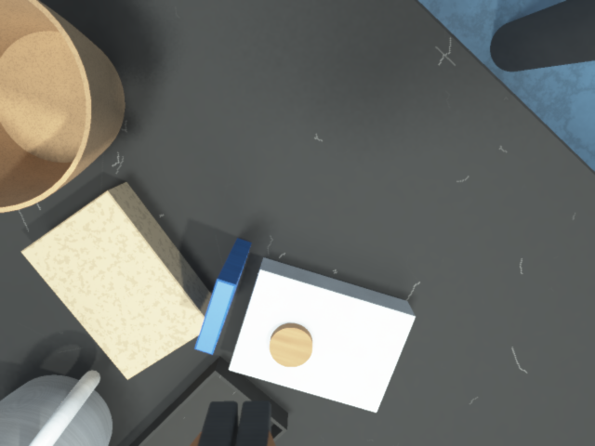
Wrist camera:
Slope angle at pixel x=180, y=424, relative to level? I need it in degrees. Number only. 0
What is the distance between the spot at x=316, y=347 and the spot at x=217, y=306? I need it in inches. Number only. 3.5
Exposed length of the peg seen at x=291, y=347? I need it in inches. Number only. 0.3
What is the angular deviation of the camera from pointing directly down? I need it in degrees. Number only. 14
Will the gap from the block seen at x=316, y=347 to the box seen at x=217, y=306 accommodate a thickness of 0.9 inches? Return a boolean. False
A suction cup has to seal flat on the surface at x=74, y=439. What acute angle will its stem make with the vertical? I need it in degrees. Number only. 87
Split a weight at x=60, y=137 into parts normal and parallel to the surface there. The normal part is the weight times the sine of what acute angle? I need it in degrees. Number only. 90
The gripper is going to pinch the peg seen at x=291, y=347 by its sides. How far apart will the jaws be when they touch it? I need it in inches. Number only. 1.1
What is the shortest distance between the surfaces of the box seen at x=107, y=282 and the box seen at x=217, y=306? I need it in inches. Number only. 0.2
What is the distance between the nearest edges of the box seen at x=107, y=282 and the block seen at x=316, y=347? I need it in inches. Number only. 0.7
